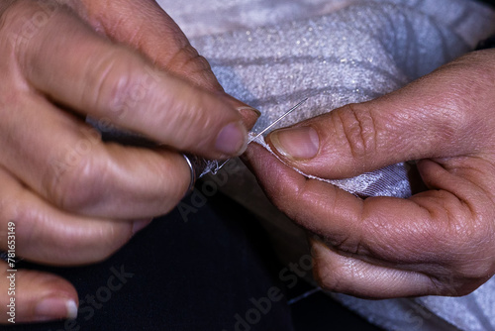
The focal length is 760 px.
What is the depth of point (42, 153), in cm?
18.2
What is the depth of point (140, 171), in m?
0.18
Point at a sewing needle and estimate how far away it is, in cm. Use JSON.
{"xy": [265, 130], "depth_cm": 24.0}
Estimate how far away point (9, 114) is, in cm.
18.4
